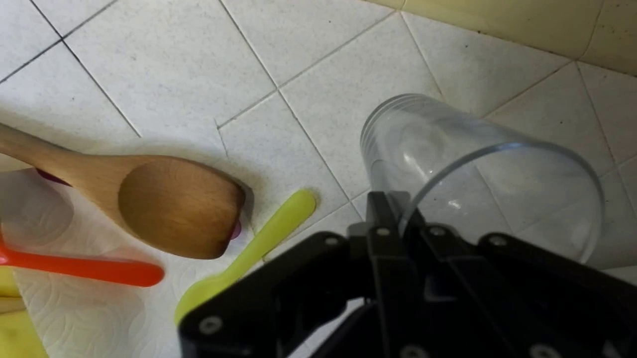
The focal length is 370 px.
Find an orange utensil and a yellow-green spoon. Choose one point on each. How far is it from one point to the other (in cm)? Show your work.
Orange utensil: at (131, 272), depth ~ 29.5 cm
Yellow-green spoon: at (295, 210), depth ~ 30.1 cm
Offset in the image plane ~ 14.1 cm
Depth offset = 30.1 - 29.5 = 0.6 cm
Distance = sqrt(offset in the image plane**2 + depth offset**2) = sqrt(14.1**2 + 0.6**2) = 14.1 cm
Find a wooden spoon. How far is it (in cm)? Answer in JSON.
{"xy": [171, 199], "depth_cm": 27.3}
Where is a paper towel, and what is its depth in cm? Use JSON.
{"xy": [100, 318], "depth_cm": 28.7}
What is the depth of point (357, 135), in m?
0.296
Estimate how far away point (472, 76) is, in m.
0.293
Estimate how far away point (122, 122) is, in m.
0.275
